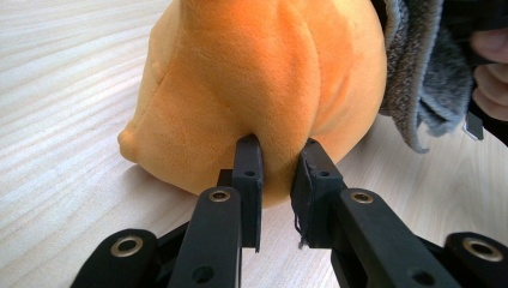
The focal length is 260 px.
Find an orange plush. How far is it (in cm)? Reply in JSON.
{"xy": [265, 69], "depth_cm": 8.3}
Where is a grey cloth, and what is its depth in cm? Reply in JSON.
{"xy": [429, 81], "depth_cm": 15.9}
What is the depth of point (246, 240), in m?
0.081
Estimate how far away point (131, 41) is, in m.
0.207
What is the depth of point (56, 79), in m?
0.165
